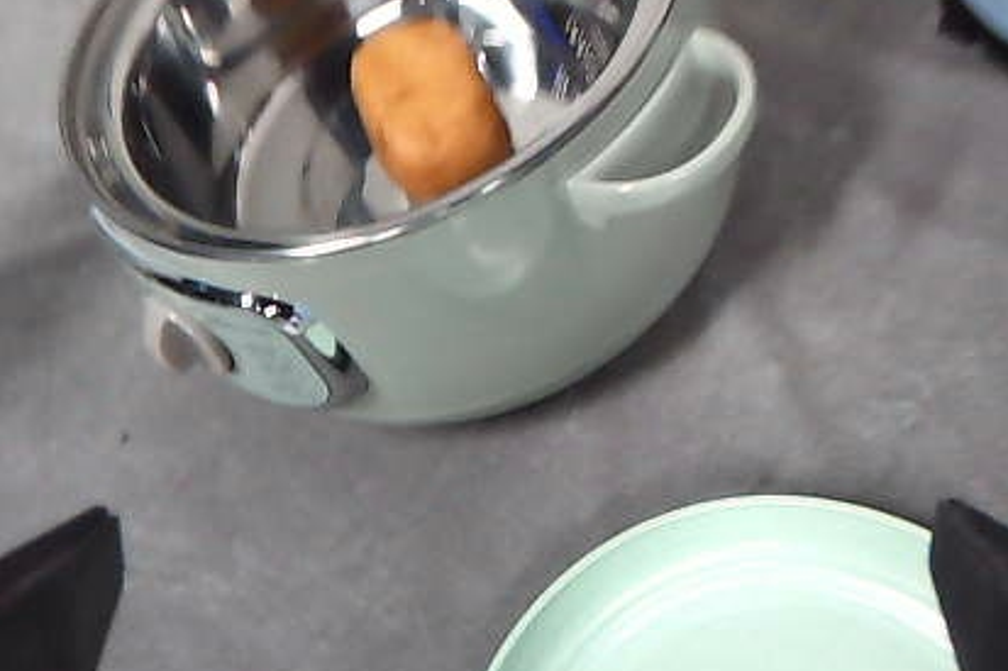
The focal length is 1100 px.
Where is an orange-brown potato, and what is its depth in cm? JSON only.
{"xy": [438, 130], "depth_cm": 40.7}
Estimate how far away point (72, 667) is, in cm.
10.4
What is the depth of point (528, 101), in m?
0.488
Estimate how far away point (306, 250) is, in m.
0.333
